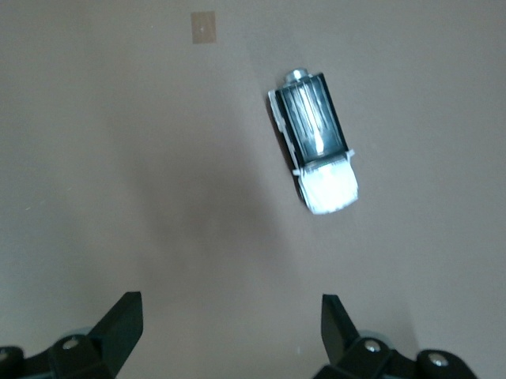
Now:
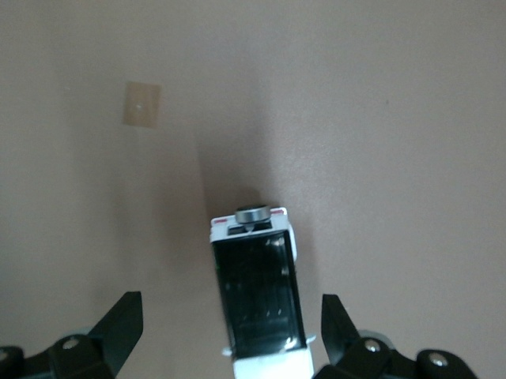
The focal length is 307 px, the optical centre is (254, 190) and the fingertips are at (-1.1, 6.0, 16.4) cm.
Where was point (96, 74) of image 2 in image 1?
[168, 12]
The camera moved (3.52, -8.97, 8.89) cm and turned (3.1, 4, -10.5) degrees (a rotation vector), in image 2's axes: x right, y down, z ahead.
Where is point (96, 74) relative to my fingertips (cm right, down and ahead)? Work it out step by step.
Same point in image 1: (168, 12)
Lens distortion: small
Without the rotation = (168, 12) rotated by (-3.1, -4, 10.5) degrees = (180, 16)
Parallax in x = 180 - 96 = 84 px
Pixels from centre = 180 - 254 = -74 px
Depth = (focal length · move right - pixels from centre · move ahead) / parallax = (307 · 3.52 - (-74) · 8.89) / 84 = (1080.64 - (-657.86)) / 84 = 1738.5 / 84 = 20.7 cm
Right of the camera ≈ -10.8 cm
Down from the camera ≈ -7.9 cm
From the fingertips = (right, down, depth) - fingertips = (-10.8, -7.9, 20.7) - (-1.1, 6.0, 16.4) = (-9.7, -13.9, 4.3) cm
Between the fingers? no
